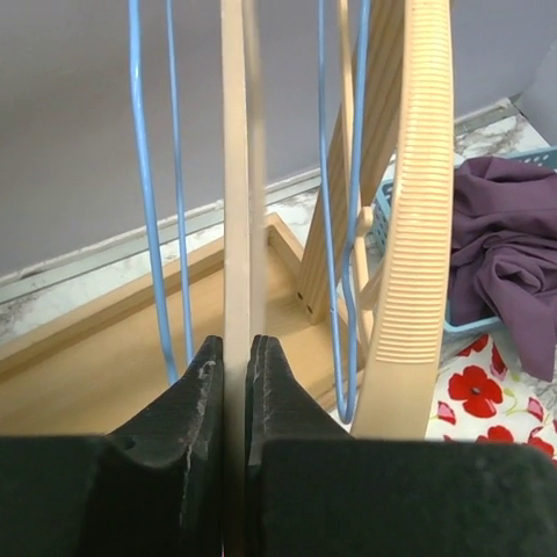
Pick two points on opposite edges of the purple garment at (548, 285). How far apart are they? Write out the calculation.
Actual span ~ 23.0 cm
Edges: (544, 379), (555, 172)
Span in pixels = sqrt((555 - 544)**2 + (379 - 172)**2) = 207 px
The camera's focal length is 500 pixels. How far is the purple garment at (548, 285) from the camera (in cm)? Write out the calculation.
Distance from the camera = focal length * actual span / span in pixels = 500 * 23.0 / 207 = 55.6 cm
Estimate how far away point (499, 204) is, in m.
0.559
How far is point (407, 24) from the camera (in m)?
0.152
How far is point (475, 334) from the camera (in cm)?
62.6
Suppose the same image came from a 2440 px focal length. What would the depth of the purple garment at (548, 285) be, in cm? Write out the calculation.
Distance from the camera = focal length * actual span / span in pixels = 2440 * 23.0 / 207 = 271.1 cm
